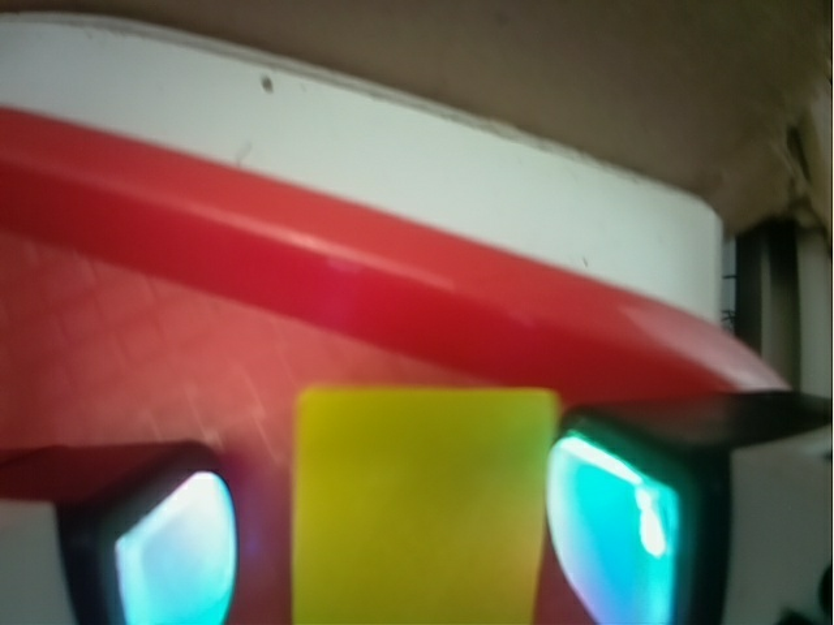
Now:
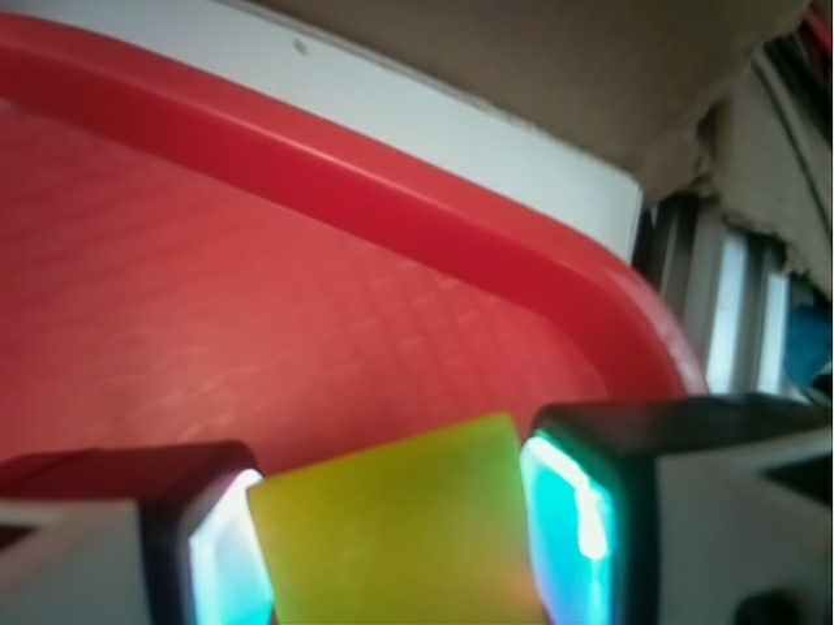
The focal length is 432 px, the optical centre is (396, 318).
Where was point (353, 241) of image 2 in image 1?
[353, 342]
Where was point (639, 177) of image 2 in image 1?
[714, 203]
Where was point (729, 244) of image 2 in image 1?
out of view
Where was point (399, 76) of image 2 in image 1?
[395, 107]
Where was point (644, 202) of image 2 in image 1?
[724, 235]
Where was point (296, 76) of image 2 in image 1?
[264, 123]
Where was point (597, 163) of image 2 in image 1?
[659, 188]
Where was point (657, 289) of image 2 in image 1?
[755, 348]
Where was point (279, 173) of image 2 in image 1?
[241, 268]
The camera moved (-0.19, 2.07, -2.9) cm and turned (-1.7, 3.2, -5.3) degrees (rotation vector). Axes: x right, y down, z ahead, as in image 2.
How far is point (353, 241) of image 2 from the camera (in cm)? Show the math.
In image 1: (353, 342)
Lens distortion: small
Without the rotation = (353, 342) rotated by (1.7, -3.2, 5.3) degrees = (327, 324)
Disparity in y = 324 − 241 = 83 px
Pixels from centre = 324 − 318 = 6 px
Depth = (focal length × move down − pixels from centre × move ahead) / disparity = (432 × 2.07 − 6 × (-2.9)) / 83 = (894.24 − (-17.4)) / 83 = 911.64 / 83 = 11.0 cm
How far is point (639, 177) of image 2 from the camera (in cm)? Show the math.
In image 1: (714, 203)
Lens distortion: too large to triangulate
Estimated depth ≈ 13.7 cm
